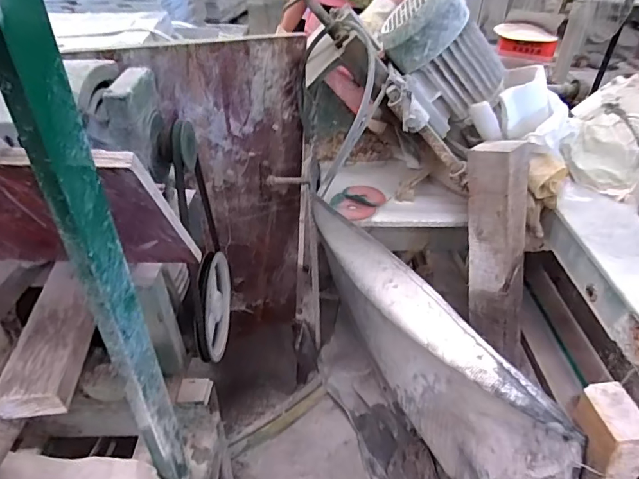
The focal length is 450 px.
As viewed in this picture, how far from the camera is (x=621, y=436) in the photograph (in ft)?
1.586

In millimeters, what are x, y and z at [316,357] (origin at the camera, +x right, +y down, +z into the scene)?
(-6, 374, 1422)

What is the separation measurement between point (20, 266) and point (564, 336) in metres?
1.000

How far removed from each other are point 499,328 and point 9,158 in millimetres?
815

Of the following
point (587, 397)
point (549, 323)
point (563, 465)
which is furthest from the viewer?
point (549, 323)

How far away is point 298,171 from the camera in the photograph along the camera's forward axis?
112.4 centimetres

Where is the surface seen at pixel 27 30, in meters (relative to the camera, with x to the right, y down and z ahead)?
(-0.188, -0.135, 0.304)

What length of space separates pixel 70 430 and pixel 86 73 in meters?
0.612

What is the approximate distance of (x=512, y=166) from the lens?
736 millimetres

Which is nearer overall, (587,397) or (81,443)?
(587,397)

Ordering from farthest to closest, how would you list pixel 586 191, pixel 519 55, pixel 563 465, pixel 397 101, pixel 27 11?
pixel 519 55 → pixel 586 191 → pixel 397 101 → pixel 563 465 → pixel 27 11

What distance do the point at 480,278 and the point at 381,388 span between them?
48.6 centimetres

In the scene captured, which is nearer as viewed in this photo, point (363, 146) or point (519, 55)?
point (363, 146)

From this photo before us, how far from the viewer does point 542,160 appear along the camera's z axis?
776 mm

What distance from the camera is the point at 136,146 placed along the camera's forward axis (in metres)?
0.633

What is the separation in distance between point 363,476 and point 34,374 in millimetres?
895

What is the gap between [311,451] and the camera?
1214mm

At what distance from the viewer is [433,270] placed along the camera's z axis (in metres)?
1.753

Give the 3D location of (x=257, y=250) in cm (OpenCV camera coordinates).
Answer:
(-17.4, 3.0, 128.1)

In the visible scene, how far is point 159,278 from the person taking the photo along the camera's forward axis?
708 mm

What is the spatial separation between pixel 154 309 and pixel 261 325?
0.818 meters

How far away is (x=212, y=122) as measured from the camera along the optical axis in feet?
3.141

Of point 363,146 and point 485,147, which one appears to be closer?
point 485,147
